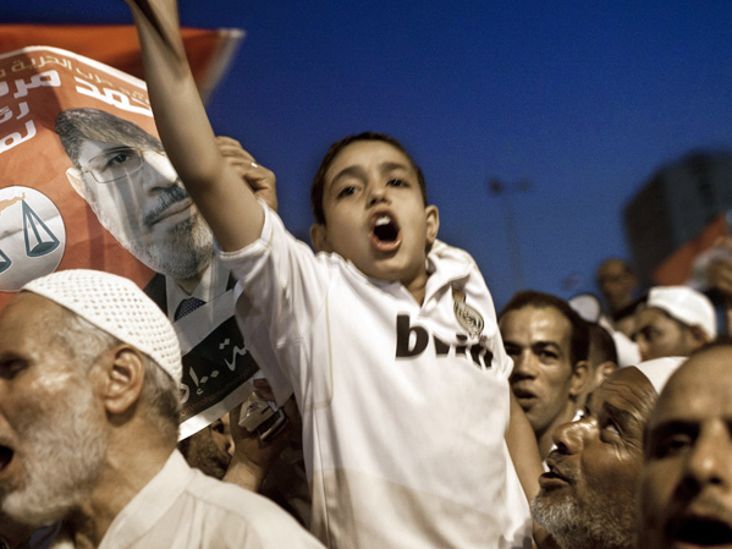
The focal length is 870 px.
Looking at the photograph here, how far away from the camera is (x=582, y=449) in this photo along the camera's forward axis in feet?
8.66

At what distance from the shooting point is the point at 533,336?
4.30 meters

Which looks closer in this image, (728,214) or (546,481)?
(546,481)

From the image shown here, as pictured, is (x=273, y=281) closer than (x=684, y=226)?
Yes

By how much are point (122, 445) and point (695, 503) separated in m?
1.22

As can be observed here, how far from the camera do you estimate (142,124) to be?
2919 mm

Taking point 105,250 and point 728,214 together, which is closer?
point 105,250

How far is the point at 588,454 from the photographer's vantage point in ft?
8.56

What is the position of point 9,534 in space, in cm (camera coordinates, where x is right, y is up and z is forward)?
(-92, -68, 219)

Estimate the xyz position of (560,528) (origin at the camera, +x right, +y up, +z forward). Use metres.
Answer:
(0.55, -0.72, 2.50)

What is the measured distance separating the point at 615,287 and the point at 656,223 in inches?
329

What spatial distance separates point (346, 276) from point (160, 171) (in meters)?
0.75

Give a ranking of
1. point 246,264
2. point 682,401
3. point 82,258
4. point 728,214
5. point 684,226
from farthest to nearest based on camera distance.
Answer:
point 684,226
point 728,214
point 82,258
point 246,264
point 682,401

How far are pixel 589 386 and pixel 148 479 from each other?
11.1ft

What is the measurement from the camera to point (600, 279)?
809 cm

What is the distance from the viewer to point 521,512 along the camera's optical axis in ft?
8.79

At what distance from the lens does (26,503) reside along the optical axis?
6.27 ft

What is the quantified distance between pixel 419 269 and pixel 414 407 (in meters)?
0.50

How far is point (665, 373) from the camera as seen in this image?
2658 mm

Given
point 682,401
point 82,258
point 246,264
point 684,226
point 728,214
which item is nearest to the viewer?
point 682,401

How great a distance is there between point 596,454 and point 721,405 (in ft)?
3.50

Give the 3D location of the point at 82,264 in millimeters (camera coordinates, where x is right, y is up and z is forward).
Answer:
(-872, 30, 2624)

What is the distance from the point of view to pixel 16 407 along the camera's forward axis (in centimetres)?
196
